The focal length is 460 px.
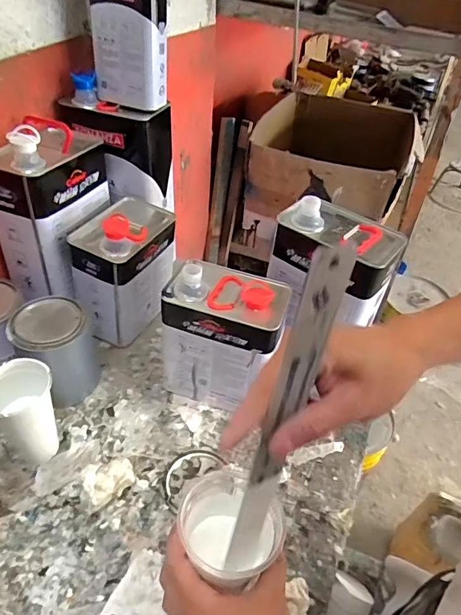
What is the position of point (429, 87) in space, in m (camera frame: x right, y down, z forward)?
(0.940, -1.041, 2.157)

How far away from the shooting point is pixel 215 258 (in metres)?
1.27

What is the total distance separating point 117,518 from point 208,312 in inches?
11.06

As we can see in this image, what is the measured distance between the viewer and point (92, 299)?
73.7 cm

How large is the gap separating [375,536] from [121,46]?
145.2 cm

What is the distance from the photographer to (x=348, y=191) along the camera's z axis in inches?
40.61

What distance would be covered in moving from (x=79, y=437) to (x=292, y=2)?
0.85 metres

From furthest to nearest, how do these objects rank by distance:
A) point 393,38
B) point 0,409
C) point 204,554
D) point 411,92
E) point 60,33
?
point 411,92, point 393,38, point 60,33, point 0,409, point 204,554

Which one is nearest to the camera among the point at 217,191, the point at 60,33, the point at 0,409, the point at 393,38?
the point at 0,409

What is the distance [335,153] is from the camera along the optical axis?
1726mm

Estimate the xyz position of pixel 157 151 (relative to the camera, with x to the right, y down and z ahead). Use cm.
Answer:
(-12.4, -26.6, 77.9)

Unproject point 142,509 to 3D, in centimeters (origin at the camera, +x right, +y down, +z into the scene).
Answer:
(-11.1, 25.6, 57.9)

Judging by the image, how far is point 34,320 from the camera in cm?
63.5

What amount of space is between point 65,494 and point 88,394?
165mm

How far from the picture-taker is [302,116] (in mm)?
1442

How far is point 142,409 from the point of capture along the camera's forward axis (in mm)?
695

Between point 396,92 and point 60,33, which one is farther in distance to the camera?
point 396,92

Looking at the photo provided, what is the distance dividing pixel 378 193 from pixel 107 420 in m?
0.75

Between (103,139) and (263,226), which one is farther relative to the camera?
(263,226)

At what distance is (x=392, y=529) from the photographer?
141.7 cm

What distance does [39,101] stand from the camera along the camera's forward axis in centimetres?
72.4

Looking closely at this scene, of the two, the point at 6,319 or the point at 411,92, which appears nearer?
the point at 6,319

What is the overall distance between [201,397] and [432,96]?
6.773 ft
